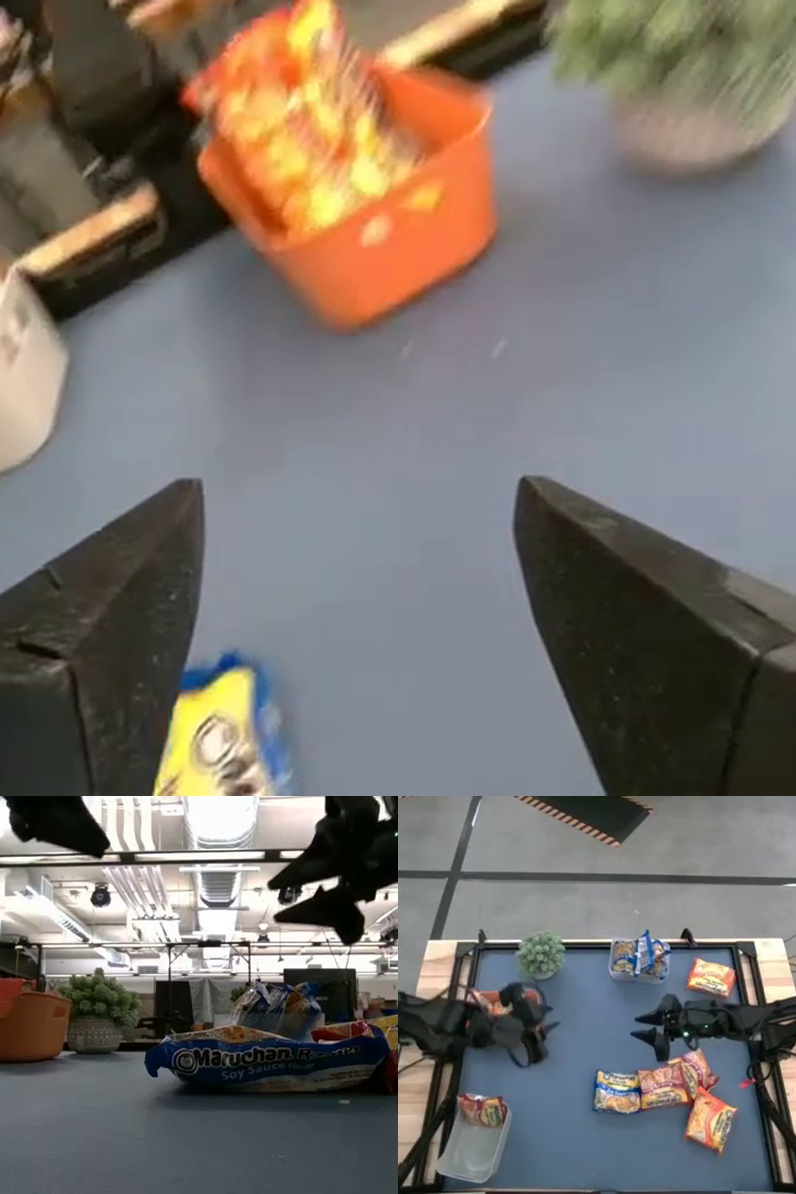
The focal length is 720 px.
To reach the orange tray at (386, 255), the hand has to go right.
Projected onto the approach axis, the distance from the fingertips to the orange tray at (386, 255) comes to 11.5 inches.
